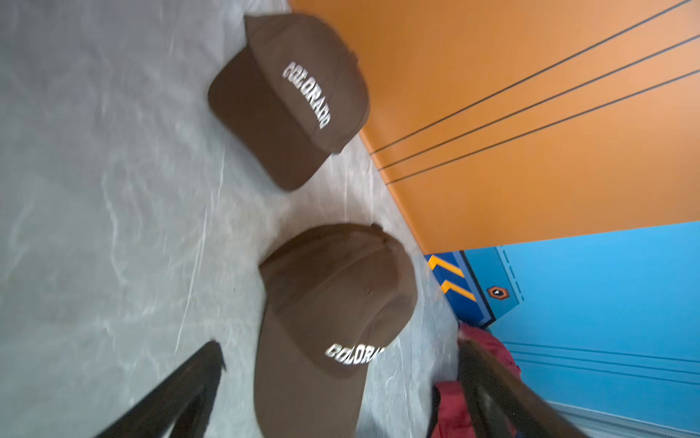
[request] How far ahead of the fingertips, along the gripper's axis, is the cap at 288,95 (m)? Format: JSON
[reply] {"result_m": 0.262}
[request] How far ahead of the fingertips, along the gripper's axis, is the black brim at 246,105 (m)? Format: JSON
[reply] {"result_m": 0.232}
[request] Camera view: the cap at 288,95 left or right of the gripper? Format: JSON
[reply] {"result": "left"}
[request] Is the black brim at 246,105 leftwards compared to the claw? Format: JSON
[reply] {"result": true}
